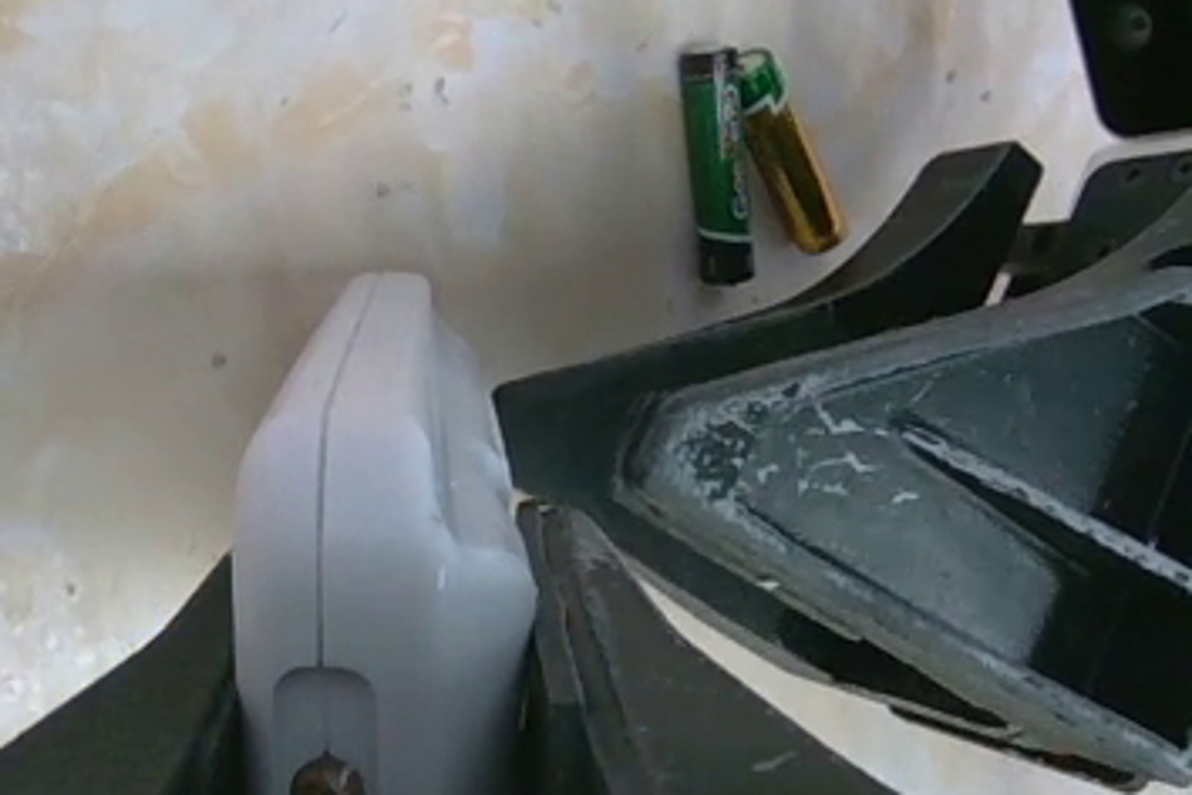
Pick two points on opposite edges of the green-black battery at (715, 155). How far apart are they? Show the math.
Physical size ≈ 4.3 cm
Edges: (705, 47), (728, 285)
Size in the image = √((728 − 705)² + (285 − 47)²) = 239 px
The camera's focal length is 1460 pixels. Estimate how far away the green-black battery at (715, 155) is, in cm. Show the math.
Distance = focal length × physical size ÷ size in the image = 1460 × 4.3 ÷ 239 = 26.3 cm
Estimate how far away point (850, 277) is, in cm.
24.9
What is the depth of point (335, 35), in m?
0.216
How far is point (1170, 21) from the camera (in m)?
0.259
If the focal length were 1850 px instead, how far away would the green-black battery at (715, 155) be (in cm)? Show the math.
Distance = focal length × physical size ÷ size in the image = 1850 × 4.3 ÷ 239 = 33.3 cm
